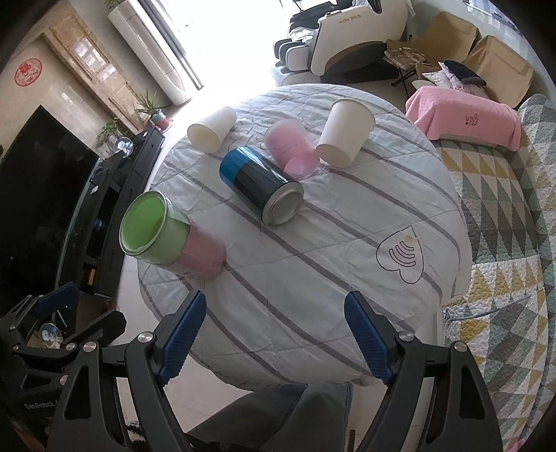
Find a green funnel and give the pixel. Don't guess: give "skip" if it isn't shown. skip
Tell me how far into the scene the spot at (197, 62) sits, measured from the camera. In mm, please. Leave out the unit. 1897
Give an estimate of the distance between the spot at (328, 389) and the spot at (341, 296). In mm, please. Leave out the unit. 448
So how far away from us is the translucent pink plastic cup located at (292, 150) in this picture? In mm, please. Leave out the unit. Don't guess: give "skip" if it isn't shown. 257
